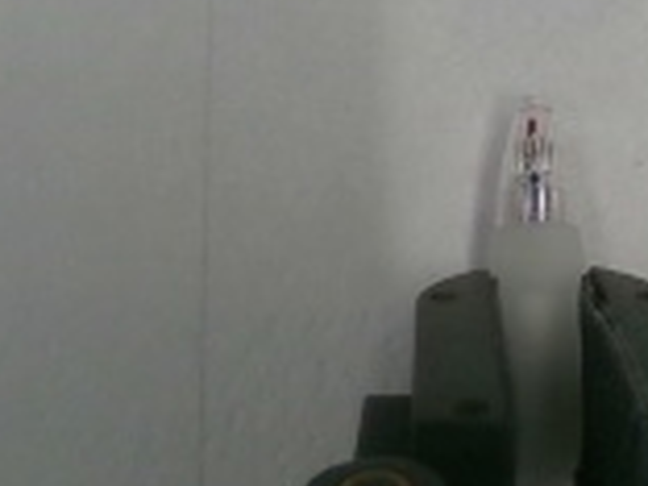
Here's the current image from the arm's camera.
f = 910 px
Question: Please verify whether the lens is less than 20 cm from pixel (x=330, y=429).
A. No
B. Yes
Answer: B

Question: Distance of pixel (x=101, y=450) from the lens?
A. 17.7 cm
B. 11.5 cm
C. 7.5 cm
Answer: B

Question: Find the real distance, not the image one, between pixel (x=18, y=164) and pixel (x=139, y=384).
A. 1.7 cm
B. 12.2 cm
C. 6.3 cm
D. 3.2 cm
Answer: D

Question: Compute the norm of the vector from pixel (x=363, y=51) to pixel (x=101, y=450).
A. 6.0 cm
B. 1.2 cm
C. 2.1 cm
D. 3.6 cm
Answer: A

Question: Kindly provide the distance between pixel (x=330, y=429) and pixel (x=454, y=176).
A. 3.6 cm
B. 7.5 cm
Answer: A

Question: Find the distance between pixel (x=18, y=164) and the camera.
A. 4.6 cm
B. 7.5 cm
C. 12.3 cm
D. 20.2 cm
Answer: C

Question: Pixel (x=363, y=51) is how far from the camera?
A. 22.0 cm
B. 12.0 cm
Answer: B

Question: What depth does the camera see pixel (x=454, y=176) at?
A. 11.6 cm
B. 20.3 cm
C. 6.6 cm
D. 35.7 cm
Answer: A

